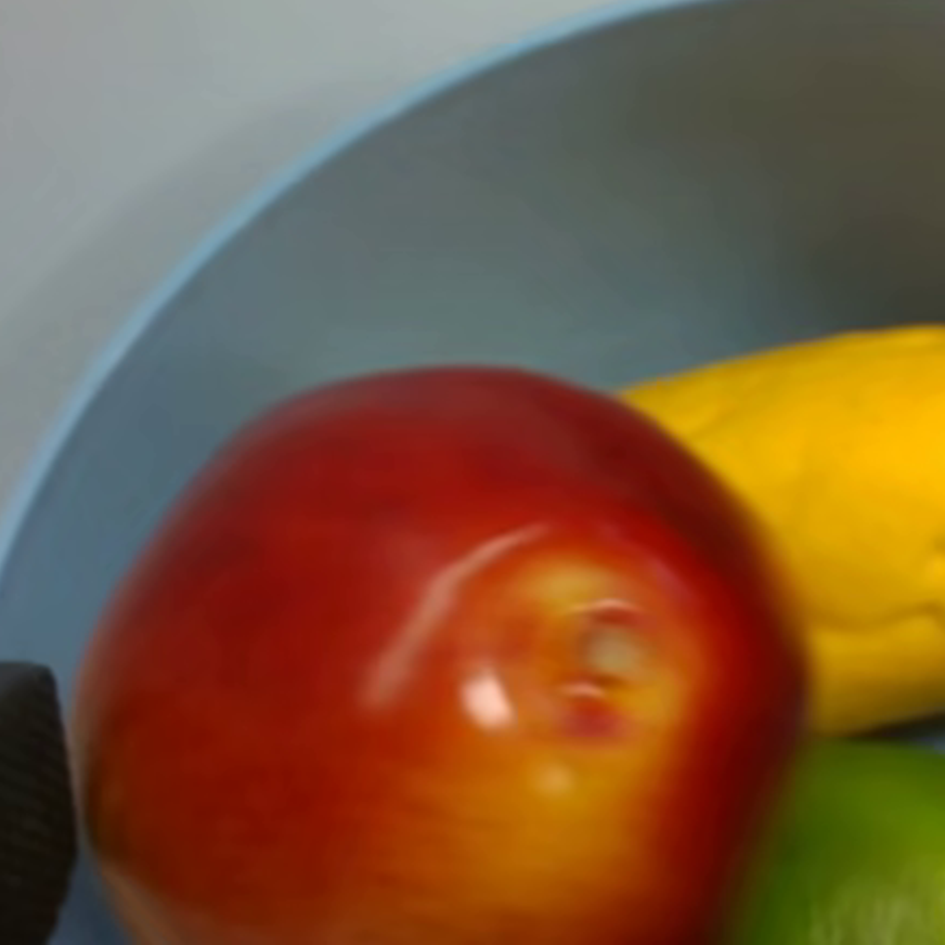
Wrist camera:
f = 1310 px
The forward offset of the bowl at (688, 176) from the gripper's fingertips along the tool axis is 110 millimetres.
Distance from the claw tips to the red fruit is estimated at 18 millimetres.
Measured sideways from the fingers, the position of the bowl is 23 millimetres right.
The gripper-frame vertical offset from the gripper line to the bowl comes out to 31 millimetres up.
